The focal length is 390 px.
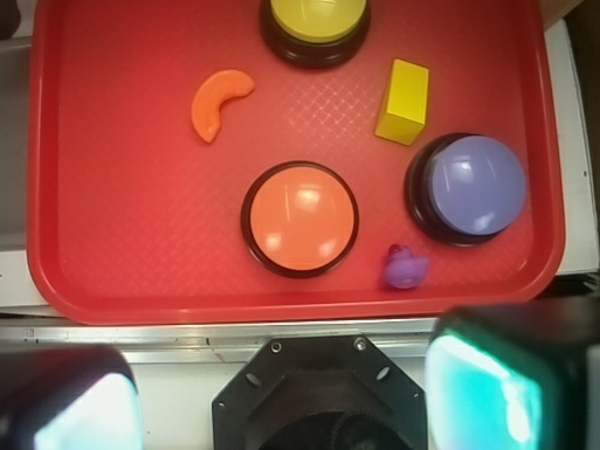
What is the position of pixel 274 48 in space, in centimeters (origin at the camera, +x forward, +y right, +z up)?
(30.7, -2.0, 14.2)

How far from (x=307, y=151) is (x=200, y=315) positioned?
5.91 inches

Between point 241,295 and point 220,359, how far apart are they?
5.2 cm

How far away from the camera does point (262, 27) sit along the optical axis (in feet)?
1.017

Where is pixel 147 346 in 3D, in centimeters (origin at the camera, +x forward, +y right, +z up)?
(29.1, -11.8, -9.4)

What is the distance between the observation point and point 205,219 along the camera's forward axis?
300 millimetres

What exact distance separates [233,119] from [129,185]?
9.8 cm

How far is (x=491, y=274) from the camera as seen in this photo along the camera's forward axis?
0.305 meters

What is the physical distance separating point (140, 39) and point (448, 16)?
259 millimetres

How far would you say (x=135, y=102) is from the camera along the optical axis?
30.6cm

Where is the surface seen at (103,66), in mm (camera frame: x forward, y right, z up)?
(307, -162, 132)

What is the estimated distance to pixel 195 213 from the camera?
11.81 inches

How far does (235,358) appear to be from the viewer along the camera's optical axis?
291 mm

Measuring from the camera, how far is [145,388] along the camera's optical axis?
29.1 cm

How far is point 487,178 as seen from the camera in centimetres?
27.8

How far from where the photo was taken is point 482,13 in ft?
1.060

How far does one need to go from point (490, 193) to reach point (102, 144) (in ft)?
0.983

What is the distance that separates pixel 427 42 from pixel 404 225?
15.4 cm
